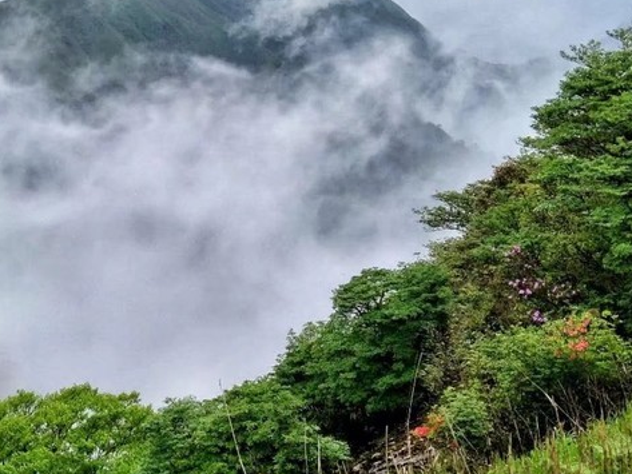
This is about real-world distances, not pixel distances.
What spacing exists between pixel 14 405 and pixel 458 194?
69.6ft

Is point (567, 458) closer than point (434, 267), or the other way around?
point (567, 458)

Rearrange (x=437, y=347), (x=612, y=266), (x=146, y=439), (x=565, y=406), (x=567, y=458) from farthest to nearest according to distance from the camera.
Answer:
1. (x=146, y=439)
2. (x=437, y=347)
3. (x=612, y=266)
4. (x=565, y=406)
5. (x=567, y=458)

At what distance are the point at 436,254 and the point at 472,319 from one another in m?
7.83

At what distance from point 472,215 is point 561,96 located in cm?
815

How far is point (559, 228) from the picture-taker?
2120 cm

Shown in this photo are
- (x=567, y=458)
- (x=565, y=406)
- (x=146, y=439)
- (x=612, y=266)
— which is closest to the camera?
(x=567, y=458)

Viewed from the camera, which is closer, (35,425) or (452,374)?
(452,374)

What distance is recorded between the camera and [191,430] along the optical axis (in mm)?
18290

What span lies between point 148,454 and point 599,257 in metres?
12.9

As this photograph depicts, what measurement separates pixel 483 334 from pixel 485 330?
5.6 inches

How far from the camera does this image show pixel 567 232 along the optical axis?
20.5 metres

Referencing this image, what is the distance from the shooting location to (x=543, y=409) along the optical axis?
15488 millimetres

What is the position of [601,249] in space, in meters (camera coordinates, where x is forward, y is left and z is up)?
(19.28, -7.04, -0.24)

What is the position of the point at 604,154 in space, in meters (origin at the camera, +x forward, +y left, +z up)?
(20.28, -7.56, 2.29)

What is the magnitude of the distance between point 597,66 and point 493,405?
40.3ft

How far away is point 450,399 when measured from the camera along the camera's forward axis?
49.0ft

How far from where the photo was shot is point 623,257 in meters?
18.1

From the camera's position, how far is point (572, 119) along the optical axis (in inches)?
879

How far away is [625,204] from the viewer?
60.8 ft

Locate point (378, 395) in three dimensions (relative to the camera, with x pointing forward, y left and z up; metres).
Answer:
(21.84, -1.72, -4.70)

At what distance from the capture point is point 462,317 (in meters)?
21.5
